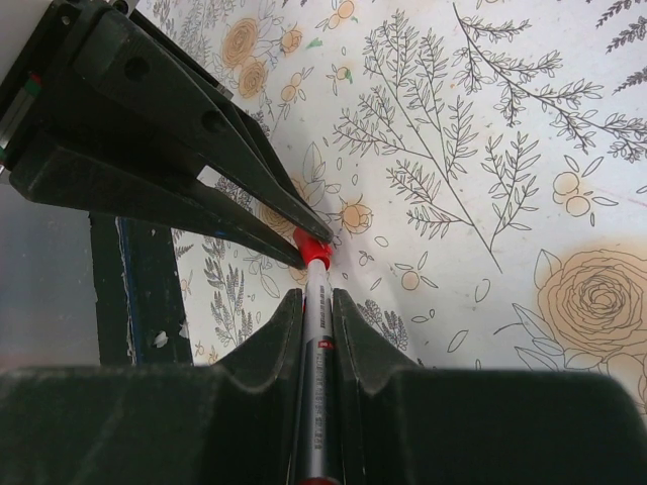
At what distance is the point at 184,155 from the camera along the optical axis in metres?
0.176

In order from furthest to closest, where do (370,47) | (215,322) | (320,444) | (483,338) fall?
(215,322), (370,47), (483,338), (320,444)

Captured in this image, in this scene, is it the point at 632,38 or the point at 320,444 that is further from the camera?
the point at 632,38

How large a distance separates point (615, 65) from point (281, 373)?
0.175 m

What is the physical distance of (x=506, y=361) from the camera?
0.161 metres

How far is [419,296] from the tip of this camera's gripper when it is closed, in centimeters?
6.0

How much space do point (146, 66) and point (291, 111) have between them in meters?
0.141

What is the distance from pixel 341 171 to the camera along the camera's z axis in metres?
0.225

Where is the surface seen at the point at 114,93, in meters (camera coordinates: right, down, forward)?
(-0.064, -0.047, 0.120)

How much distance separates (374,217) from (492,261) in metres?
0.063

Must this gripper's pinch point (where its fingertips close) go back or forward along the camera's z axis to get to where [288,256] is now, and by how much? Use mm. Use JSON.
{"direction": "forward", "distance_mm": 40}

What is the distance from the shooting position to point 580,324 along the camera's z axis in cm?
14.8

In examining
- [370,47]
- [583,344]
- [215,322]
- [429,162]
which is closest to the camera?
[583,344]

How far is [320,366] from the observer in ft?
0.332

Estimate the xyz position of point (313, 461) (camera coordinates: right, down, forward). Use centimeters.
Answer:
(-0.2, 4.2, 7.7)

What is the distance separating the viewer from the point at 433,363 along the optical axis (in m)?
0.178

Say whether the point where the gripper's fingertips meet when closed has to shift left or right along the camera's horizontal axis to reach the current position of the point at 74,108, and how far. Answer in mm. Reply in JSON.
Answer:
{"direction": "left", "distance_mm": 80}

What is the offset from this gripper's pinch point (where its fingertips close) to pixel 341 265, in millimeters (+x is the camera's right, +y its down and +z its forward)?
(11, -9, 66)

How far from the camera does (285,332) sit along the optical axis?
0.331 ft

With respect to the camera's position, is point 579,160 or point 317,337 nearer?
point 317,337

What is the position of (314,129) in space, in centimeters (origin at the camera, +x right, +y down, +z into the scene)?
(-0.5, -7.1, 24.2)

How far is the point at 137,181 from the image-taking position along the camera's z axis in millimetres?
144

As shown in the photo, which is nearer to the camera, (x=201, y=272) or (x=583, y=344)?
(x=583, y=344)

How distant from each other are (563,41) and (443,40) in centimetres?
5.6

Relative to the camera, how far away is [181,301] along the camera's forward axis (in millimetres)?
298

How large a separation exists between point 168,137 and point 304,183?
93 millimetres

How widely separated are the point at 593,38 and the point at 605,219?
0.076m
